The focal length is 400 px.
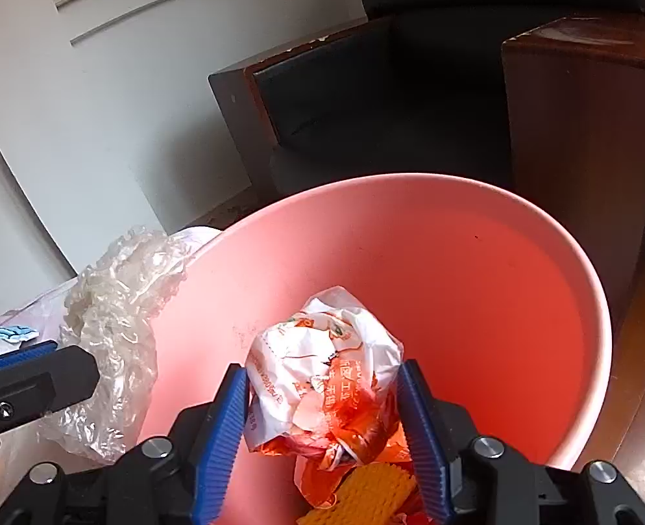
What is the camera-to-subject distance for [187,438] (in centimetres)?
8.4

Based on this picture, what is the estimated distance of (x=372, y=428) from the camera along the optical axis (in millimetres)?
109

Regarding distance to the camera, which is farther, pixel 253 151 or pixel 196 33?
pixel 196 33

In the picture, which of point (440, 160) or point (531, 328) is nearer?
point (531, 328)

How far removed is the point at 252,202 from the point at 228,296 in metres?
1.193

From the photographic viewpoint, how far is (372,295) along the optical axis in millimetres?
279

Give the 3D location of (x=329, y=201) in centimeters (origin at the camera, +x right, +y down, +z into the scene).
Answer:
(0.5, -3.8, 25.1)

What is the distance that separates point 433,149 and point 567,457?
0.620m

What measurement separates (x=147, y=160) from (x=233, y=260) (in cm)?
109.9

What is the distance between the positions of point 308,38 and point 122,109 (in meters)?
0.606

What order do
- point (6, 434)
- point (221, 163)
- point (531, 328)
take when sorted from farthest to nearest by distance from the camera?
point (221, 163)
point (6, 434)
point (531, 328)

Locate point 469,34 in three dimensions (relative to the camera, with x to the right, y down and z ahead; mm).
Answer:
(341, -531, 777)

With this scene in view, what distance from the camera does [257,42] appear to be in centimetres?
123.8

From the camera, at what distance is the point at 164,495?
66 millimetres

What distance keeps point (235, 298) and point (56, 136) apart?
2.792 ft

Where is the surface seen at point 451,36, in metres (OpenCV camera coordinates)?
(0.307, -0.540, 0.810)

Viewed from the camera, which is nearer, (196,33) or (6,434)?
(6,434)

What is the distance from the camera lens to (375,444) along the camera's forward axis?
0.108m

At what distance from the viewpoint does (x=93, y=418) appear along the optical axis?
0.114 metres

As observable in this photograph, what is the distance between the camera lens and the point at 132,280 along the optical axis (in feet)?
0.482

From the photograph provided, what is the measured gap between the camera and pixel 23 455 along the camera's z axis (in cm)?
19.4

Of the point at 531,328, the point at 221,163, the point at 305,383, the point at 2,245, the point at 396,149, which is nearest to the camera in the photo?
the point at 305,383

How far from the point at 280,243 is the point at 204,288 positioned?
0.187 feet
